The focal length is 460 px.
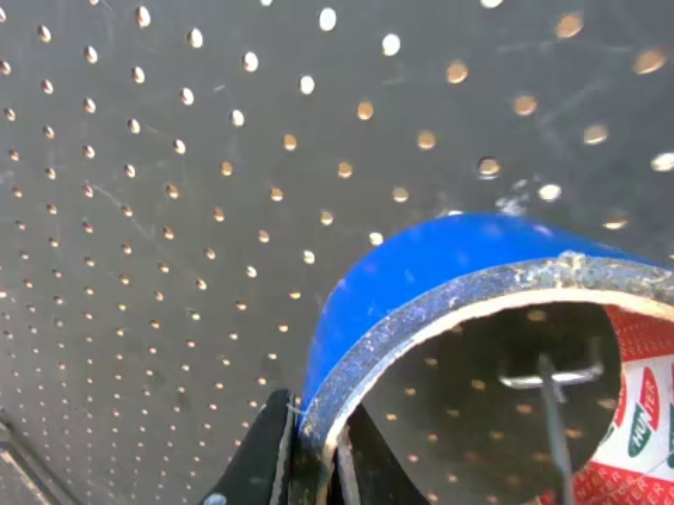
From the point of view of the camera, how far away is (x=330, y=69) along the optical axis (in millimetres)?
147

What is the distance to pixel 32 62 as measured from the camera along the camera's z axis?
18.1 cm

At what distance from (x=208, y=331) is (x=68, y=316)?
0.098 metres

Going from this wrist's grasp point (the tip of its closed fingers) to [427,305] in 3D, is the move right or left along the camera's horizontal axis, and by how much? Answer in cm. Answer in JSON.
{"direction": "right", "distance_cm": 2.0}

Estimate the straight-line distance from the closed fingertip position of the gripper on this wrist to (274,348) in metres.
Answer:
0.114

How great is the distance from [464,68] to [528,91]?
19 mm

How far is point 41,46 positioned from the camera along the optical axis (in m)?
0.176

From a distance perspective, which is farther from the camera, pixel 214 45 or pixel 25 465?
pixel 25 465

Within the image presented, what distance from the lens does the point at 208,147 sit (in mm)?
174

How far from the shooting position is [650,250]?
0.143 metres

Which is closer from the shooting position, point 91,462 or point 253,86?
point 253,86

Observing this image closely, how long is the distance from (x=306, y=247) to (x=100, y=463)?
0.263 metres

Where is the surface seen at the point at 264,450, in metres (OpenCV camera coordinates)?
(-0.011, 0.031, 0.071)

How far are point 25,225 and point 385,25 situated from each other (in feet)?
0.672

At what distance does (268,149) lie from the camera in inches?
6.56

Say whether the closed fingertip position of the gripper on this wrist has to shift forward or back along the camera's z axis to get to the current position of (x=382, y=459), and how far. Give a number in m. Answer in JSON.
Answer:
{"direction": "back", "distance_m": 0.029}

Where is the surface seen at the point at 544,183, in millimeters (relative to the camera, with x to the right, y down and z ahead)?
(63, -21, 144)

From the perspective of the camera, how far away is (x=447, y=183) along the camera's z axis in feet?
0.502

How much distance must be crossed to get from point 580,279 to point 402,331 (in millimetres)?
28

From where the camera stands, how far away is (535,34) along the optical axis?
0.414 ft

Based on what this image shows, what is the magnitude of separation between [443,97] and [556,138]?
0.114ft

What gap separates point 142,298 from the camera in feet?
0.739

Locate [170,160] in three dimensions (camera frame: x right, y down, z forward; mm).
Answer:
(-67, -37, 182)

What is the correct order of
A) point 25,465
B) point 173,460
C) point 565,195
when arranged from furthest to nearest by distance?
point 25,465, point 173,460, point 565,195

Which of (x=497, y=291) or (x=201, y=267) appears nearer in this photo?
(x=497, y=291)

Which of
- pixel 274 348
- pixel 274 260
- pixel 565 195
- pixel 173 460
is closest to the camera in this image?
pixel 565 195

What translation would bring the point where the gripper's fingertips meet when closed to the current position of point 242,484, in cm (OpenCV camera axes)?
(-0.8, 0.1, -3.7)
